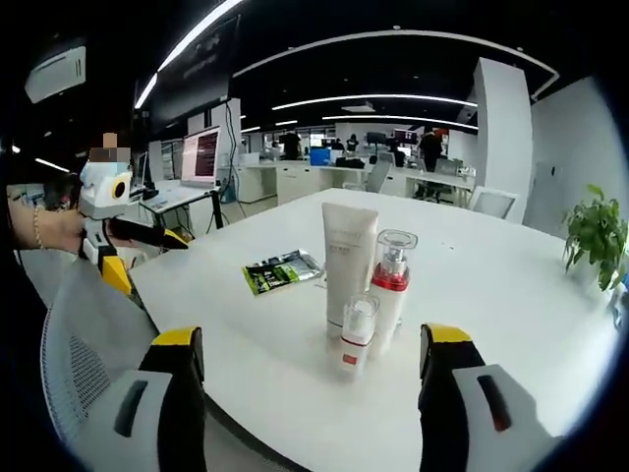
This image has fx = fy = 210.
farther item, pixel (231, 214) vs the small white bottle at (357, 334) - Pixel (231, 214).
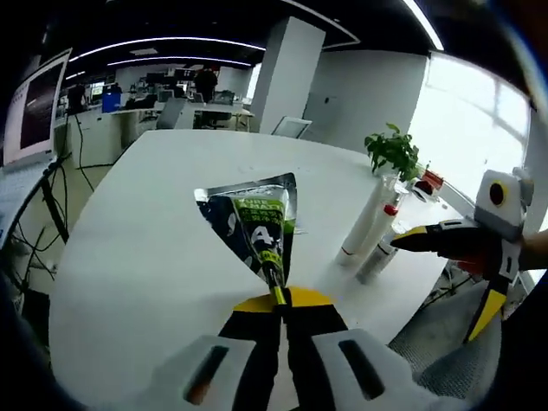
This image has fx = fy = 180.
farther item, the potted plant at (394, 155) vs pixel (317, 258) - The potted plant at (394, 155).
